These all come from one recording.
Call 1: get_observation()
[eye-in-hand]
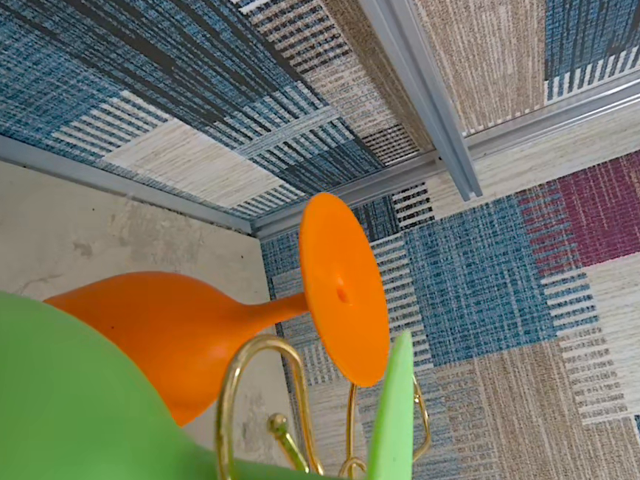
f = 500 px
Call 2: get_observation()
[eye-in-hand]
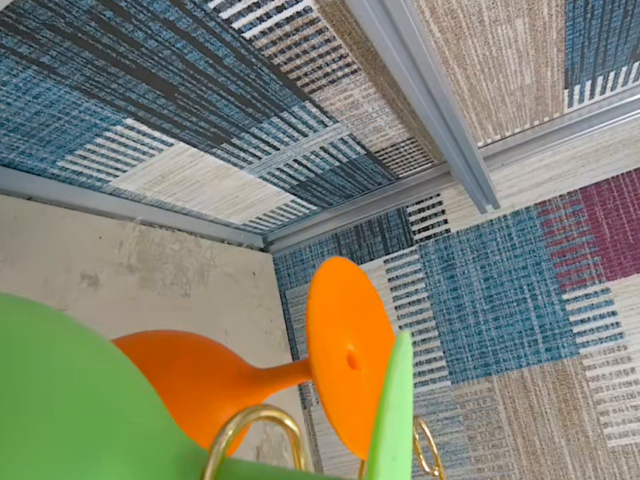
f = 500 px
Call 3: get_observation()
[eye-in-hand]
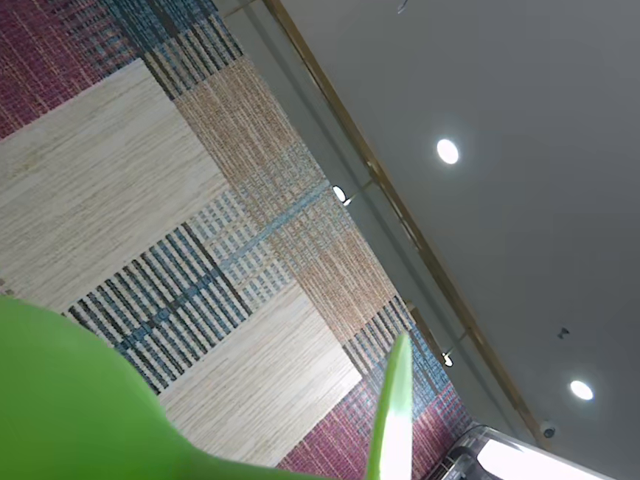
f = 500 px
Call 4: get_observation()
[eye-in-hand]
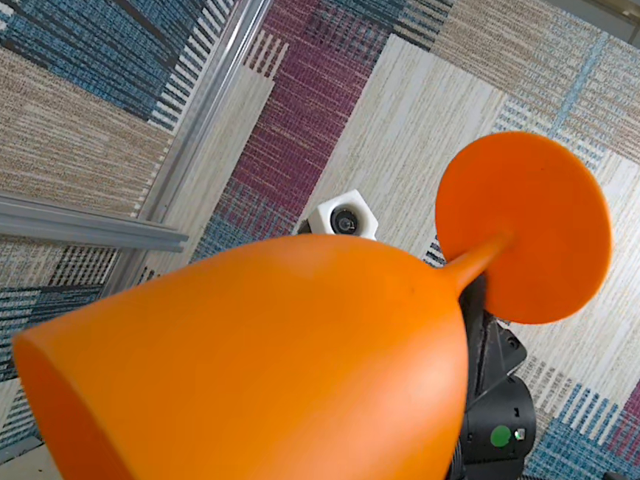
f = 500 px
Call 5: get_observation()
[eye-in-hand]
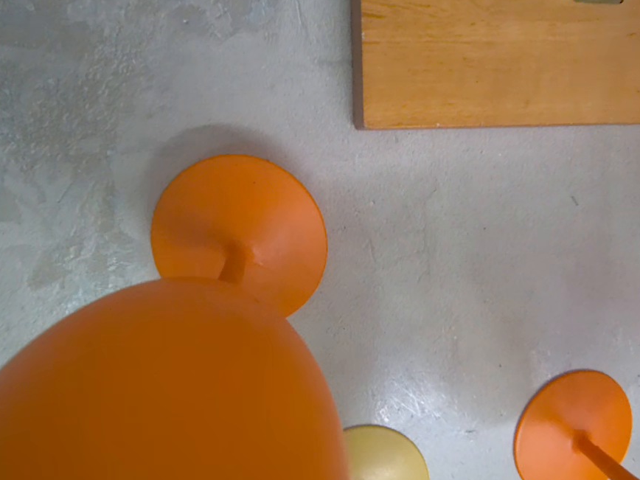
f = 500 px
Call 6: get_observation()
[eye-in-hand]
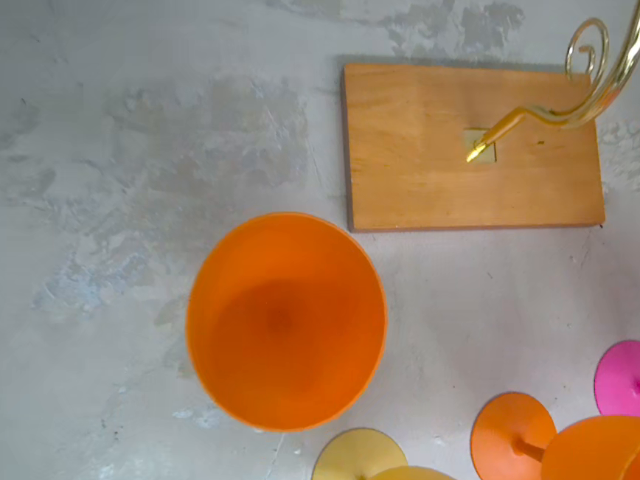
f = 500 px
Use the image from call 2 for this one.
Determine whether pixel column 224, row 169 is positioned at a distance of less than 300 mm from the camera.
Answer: No
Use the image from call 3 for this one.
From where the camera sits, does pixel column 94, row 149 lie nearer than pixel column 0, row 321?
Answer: No
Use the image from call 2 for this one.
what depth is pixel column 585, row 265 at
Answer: Pixel column 585, row 265 appears at a camera distance of 682 mm.
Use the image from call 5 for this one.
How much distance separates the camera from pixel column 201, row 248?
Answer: Seen from the camera, pixel column 201, row 248 lies at a depth of 223 mm.
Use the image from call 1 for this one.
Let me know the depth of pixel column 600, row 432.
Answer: The z-distance from the camera to pixel column 600, row 432 is 654 mm.
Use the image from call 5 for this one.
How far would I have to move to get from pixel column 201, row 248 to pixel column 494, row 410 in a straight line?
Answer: The vector from pixel column 201, row 248 to pixel column 494, row 410 has a length of 173 mm.
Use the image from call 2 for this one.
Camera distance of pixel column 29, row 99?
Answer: Seen from the camera, pixel column 29, row 99 lies at a depth of 438 mm.
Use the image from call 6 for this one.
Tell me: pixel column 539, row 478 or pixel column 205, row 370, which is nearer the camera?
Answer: In the comparison between pixel column 539, row 478 and pixel column 205, row 370, the closer to the camera is pixel column 205, row 370.
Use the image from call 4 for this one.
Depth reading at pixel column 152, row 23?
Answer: The range from the camera to pixel column 152, row 23 is 652 mm.
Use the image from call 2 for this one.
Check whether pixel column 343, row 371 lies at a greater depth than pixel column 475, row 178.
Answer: No
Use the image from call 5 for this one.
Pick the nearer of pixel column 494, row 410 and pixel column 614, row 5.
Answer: For pixel column 494, row 410 versus pixel column 614, row 5, closer to the camera is pixel column 614, row 5.
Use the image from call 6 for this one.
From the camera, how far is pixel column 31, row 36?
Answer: The distance between the lens and pixel column 31, row 36 is 382 mm.
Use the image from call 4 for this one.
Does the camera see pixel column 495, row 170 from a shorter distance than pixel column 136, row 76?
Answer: Yes
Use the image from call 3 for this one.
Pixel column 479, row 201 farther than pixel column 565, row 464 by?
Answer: The depth of pixel column 479, row 201 minus the depth of pixel column 565, row 464 comes out to 1695 mm.
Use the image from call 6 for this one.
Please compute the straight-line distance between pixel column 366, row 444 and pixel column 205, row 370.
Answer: The real-world distance between pixel column 366, row 444 and pixel column 205, row 370 is approximately 198 mm.
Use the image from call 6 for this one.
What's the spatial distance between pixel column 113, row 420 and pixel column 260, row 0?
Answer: Measured point to point, pixel column 113, row 420 and pixel column 260, row 0 are 313 mm apart.
